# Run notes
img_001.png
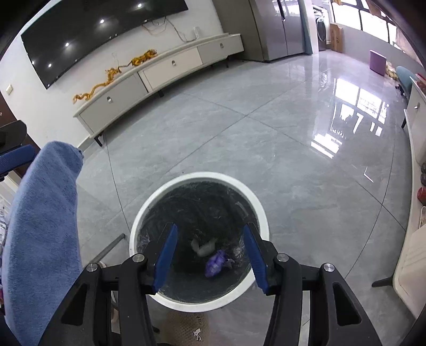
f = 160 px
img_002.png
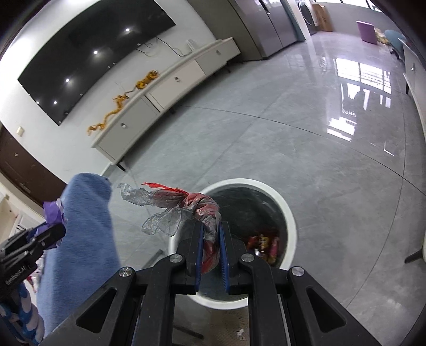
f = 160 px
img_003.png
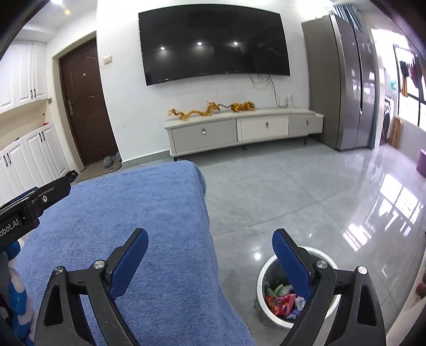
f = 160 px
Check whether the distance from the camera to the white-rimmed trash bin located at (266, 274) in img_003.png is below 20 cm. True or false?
false
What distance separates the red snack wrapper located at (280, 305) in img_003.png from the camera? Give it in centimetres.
36.9
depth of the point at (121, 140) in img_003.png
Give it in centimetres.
154.1
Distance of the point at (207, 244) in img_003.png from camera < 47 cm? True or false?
true
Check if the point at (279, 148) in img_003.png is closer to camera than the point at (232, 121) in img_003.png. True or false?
false
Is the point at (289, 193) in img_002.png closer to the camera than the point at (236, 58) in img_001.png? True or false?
true
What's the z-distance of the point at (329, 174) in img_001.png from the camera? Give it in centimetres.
51.5
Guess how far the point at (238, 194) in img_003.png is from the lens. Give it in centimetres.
109.2
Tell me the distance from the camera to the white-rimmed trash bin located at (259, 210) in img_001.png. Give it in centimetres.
25.2
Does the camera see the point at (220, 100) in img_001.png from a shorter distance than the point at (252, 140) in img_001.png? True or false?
false
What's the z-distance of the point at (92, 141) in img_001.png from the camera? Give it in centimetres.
134.0
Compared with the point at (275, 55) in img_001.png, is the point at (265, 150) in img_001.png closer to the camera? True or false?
true
